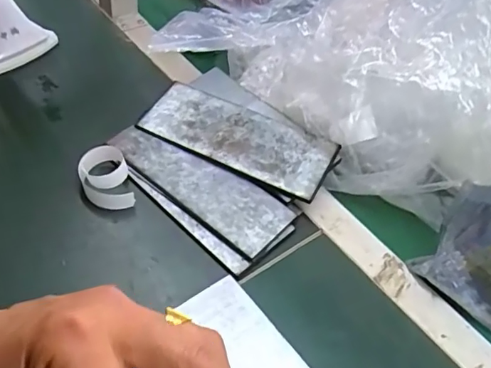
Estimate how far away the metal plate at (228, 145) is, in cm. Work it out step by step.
Edge pixels: (156, 101), (326, 175)
Actual span: about 19.4 cm
Apparent span = sqrt((326 - 156)^2 + (175 - 101)^2) = 185 px
Focal length: about 480 px
Depth = focal length * actual span / apparent span = 480 * 19.4 / 185 = 50.3 cm
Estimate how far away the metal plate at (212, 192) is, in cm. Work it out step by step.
Edge pixels: (125, 128), (275, 238)
Actual span: about 18.4 cm
Apparent span = sqrt((275 - 125)^2 + (238 - 128)^2) = 186 px
Depth = focal length * actual span / apparent span = 480 * 18.4 / 186 = 47.5 cm
